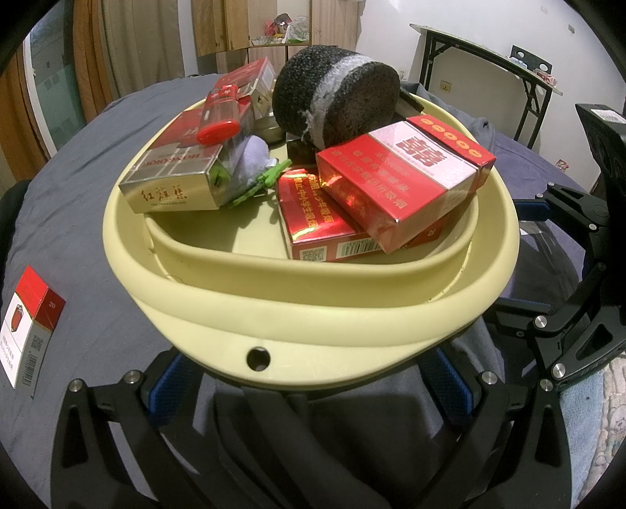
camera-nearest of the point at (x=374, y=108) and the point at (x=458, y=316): The point at (x=458, y=316).
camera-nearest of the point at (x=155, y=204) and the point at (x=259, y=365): The point at (x=259, y=365).
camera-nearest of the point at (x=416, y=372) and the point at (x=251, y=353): The point at (x=251, y=353).
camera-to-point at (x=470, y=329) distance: 9.6 cm.
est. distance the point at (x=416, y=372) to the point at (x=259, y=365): 7.1 cm.
